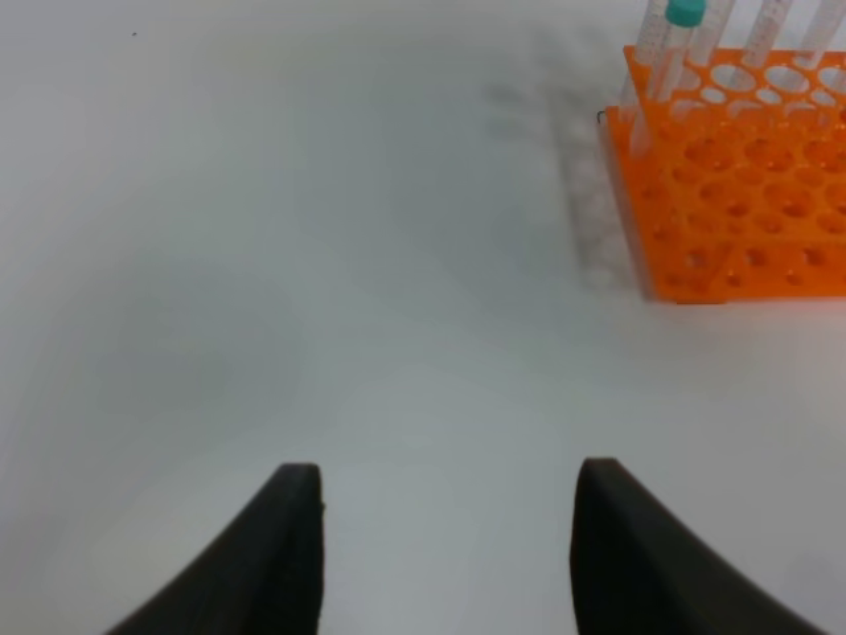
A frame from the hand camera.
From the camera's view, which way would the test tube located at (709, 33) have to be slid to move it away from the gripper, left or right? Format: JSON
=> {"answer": "right"}
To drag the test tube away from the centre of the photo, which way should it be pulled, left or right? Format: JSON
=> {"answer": "right"}
